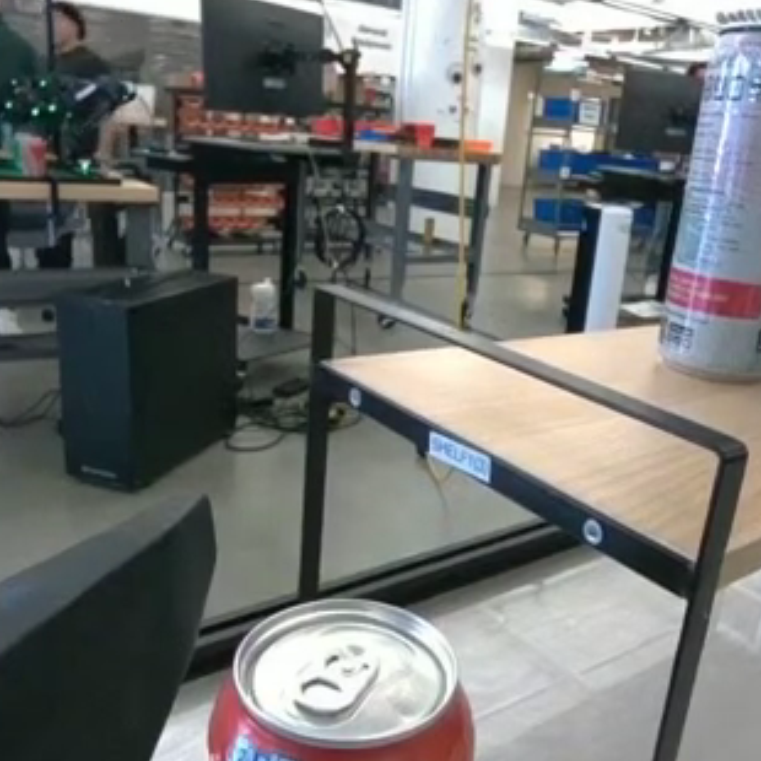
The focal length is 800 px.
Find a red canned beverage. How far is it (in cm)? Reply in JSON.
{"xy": [339, 742], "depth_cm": 16.9}
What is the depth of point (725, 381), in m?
0.39
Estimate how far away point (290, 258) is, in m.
3.50
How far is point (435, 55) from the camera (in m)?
5.04
